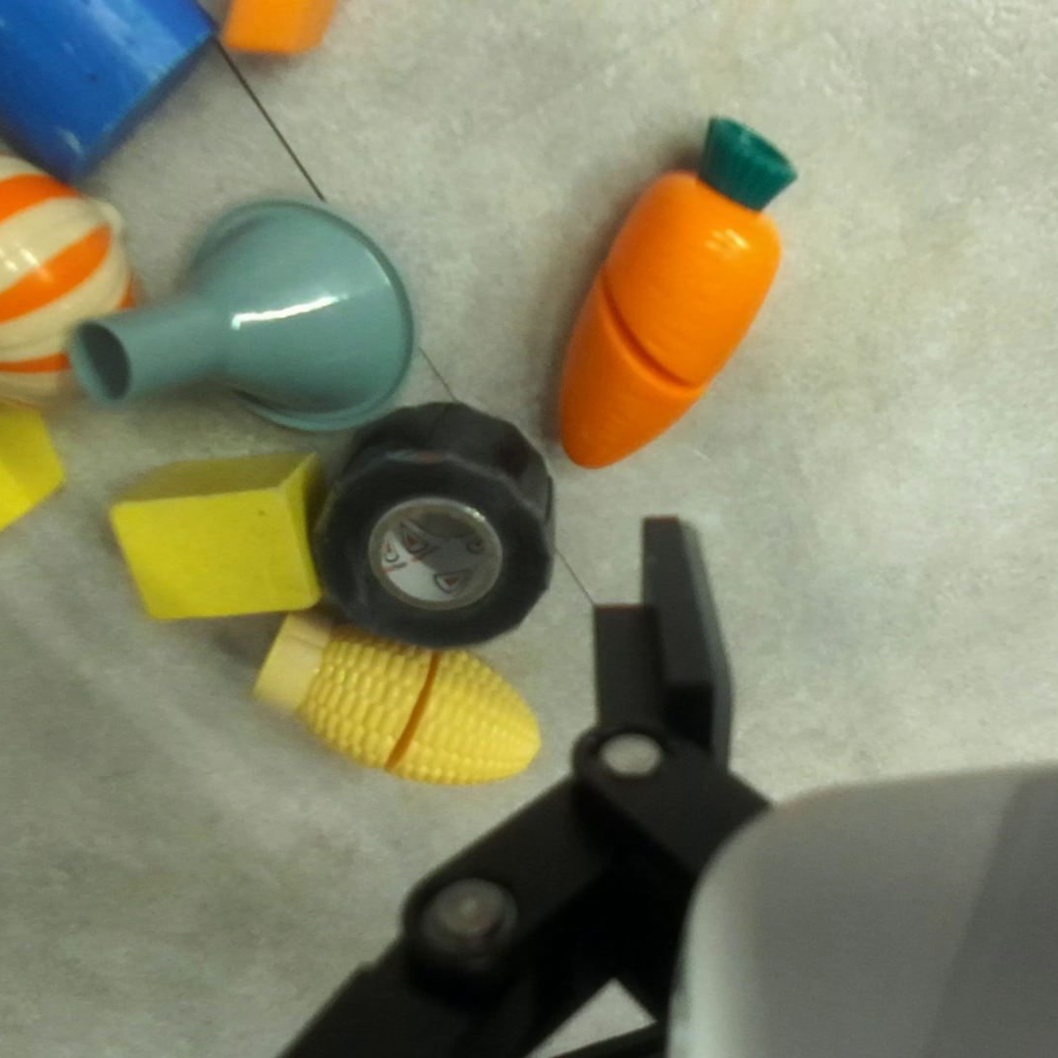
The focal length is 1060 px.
How wide is the carrot, for grasping purposes?
(A) 0.289 meters
(B) 0.033 meters
(C) 0.141 meters
(D) 0.069 meters
B
Report the longest visible dimension of the carrot.
(A) 0.175 meters
(B) 0.037 meters
(C) 0.080 meters
C
Quick one: depth of the teal funnel?
(A) 0.111 meters
(B) 0.221 meters
(C) 0.442 meters
B
